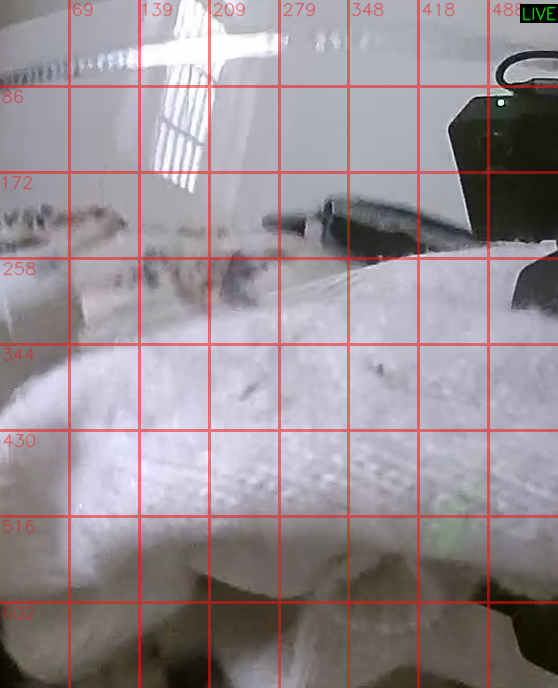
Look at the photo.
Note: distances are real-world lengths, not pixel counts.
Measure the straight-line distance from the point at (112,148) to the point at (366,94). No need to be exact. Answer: 2 ft
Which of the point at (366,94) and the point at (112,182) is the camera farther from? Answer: the point at (112,182)
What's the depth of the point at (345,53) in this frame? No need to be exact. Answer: 4 ft
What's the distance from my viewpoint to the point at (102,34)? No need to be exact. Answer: 4 ft
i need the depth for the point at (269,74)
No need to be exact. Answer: 4 ft
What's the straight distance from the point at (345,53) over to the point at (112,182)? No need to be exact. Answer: 2 ft
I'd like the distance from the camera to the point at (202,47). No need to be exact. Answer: 4 ft
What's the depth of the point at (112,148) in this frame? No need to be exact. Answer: 4 ft
